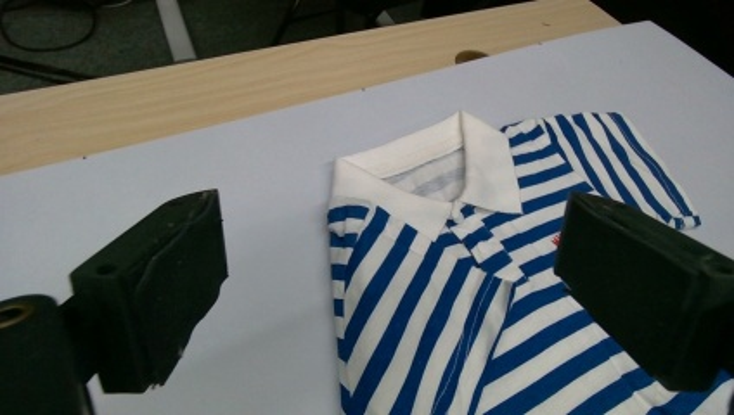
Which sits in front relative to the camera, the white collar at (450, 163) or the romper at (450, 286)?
romper

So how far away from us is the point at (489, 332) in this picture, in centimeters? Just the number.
20.2

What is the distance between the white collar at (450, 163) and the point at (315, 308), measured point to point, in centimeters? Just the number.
13.9

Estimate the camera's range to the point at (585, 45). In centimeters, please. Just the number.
38.4

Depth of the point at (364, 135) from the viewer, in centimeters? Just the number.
27.5

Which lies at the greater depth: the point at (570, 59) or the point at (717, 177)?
point at (570, 59)

